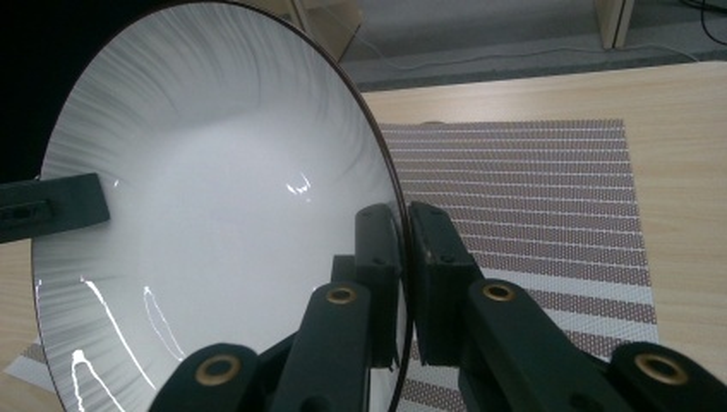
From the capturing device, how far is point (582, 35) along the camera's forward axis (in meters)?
1.49

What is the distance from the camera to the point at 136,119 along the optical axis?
17.0 cm

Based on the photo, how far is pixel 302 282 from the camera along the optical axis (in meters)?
0.16

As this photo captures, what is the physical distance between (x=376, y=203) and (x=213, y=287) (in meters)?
0.10

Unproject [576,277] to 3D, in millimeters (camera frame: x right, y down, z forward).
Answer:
(132, 44, 228)

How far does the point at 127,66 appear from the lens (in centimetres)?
15.6

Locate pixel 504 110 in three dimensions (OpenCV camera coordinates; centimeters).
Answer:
(13.2, -8.8, 34.6)

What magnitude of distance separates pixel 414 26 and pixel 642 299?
77.42 inches

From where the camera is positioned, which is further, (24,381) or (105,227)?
(24,381)

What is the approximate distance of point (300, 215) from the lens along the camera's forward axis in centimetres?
15.7

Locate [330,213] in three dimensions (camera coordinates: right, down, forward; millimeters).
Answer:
(-13, 3, 147)

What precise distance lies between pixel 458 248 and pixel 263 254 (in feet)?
0.36

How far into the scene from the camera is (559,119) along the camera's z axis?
1.045ft

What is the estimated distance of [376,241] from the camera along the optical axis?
0.279 feet

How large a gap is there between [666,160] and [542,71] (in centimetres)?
134.4

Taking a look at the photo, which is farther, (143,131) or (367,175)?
(143,131)

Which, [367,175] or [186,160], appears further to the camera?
[186,160]

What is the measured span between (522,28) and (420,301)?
1896 millimetres

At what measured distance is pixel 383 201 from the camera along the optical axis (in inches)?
4.69

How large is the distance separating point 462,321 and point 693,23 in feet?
5.92

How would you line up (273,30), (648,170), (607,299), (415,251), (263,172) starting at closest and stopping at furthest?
(415,251) → (273,30) → (263,172) → (607,299) → (648,170)

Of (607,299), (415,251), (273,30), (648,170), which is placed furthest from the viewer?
(648,170)

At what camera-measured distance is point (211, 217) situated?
174mm
